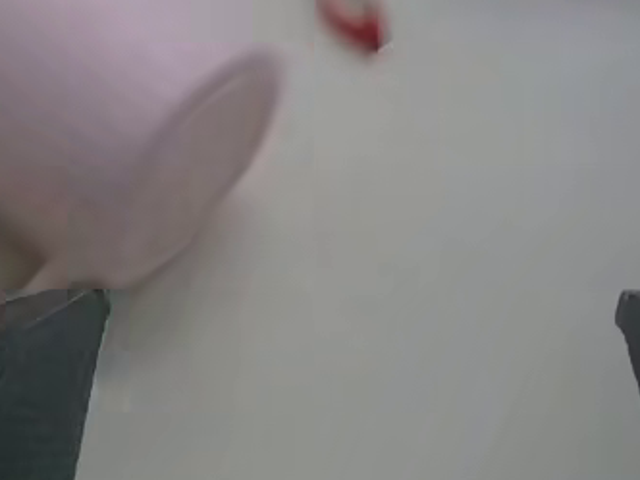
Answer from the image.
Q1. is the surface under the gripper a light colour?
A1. Yes, it's a plain light grey or off-white surface.

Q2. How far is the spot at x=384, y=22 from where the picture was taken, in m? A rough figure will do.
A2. 0.30

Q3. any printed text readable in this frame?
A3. No, none.

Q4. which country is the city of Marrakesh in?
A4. Morocco

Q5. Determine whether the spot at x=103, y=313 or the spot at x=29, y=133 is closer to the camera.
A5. spot at x=103, y=313

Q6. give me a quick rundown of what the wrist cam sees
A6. A blurry, pale pinkish rounded object with a flat oval end fills the upper left, over a plain light grey surface. A small red item sits near the top edge, too blurred to identify. Dark gripper fingers show at the left and right edges.

